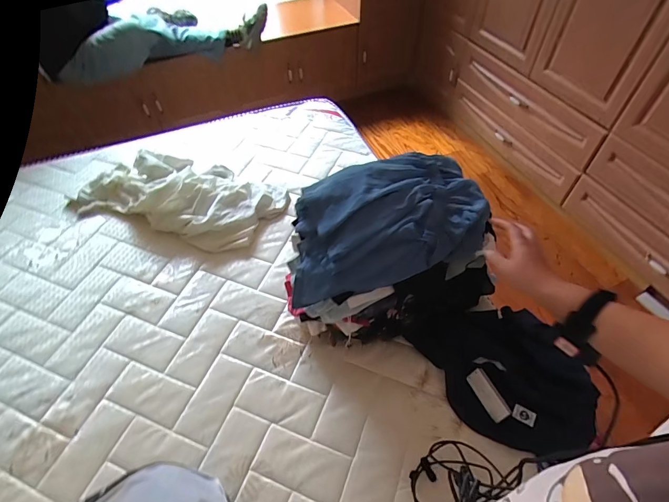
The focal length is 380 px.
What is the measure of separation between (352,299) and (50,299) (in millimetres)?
914

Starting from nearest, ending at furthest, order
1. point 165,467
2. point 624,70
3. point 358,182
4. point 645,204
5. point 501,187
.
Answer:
point 165,467 < point 358,182 < point 624,70 < point 645,204 < point 501,187

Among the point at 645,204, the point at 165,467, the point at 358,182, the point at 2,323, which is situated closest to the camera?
the point at 165,467

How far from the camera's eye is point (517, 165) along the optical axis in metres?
2.036

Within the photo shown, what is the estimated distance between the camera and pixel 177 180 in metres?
1.259

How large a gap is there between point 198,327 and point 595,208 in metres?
1.660

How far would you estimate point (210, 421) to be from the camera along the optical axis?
896 mm

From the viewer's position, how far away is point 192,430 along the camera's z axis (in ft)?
2.904

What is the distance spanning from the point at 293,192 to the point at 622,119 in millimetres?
1180

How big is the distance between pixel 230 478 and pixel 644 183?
1.654m

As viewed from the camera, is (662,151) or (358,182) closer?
(358,182)

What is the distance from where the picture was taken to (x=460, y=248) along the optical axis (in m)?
0.789

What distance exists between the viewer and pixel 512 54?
2.009 meters

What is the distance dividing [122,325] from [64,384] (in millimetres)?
186

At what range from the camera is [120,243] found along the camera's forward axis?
1.223 metres

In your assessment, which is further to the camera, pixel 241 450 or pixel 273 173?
pixel 273 173

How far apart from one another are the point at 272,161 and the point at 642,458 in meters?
1.419

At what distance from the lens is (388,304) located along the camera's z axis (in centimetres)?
87.5

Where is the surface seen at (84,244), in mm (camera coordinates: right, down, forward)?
(-810, -21, 1222)

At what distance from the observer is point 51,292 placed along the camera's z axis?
1108 mm

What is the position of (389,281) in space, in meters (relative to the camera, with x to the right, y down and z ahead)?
(0.113, 0.062, 0.768)

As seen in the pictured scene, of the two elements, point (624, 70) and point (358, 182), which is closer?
point (358, 182)

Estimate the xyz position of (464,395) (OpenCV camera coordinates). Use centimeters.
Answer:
(31.7, 35.2, 91.7)
